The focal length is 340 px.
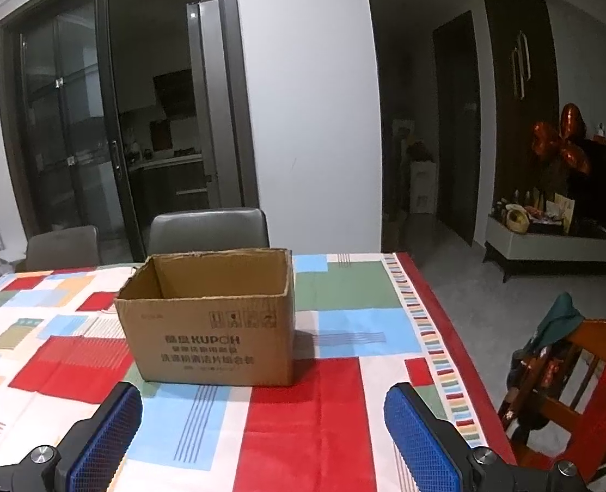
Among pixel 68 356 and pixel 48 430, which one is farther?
pixel 68 356

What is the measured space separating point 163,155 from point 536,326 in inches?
161.91

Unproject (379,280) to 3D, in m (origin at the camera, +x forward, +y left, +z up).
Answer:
(0.734, -0.171, -0.073)

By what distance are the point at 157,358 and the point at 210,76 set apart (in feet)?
5.161

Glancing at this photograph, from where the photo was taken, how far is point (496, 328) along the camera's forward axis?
1.666 m

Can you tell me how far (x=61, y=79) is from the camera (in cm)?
141.4

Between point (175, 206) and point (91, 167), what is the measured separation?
203.7cm

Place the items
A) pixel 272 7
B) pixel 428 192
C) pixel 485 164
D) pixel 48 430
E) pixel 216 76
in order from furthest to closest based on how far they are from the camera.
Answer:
pixel 428 192, pixel 485 164, pixel 216 76, pixel 272 7, pixel 48 430

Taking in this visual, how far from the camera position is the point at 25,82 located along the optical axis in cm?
138.1

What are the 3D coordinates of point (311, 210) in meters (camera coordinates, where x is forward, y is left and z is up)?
(1.629, -0.041, 0.173)

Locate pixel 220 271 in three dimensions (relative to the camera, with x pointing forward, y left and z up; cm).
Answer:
(52.9, 13.2, -4.1)

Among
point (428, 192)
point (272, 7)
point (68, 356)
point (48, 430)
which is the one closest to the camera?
point (48, 430)

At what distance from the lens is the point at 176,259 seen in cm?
52.1

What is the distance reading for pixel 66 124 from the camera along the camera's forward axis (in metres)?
1.526

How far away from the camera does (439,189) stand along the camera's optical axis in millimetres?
3508

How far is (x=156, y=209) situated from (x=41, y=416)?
11.952 ft

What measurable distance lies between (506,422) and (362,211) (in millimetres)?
1290

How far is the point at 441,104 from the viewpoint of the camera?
3.154 m

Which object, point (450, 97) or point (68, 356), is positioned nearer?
point (68, 356)

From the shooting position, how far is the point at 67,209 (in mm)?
1725

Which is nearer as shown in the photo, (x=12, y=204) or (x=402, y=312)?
(x=402, y=312)

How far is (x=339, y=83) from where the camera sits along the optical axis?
1402 millimetres

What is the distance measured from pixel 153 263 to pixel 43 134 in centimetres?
182.0
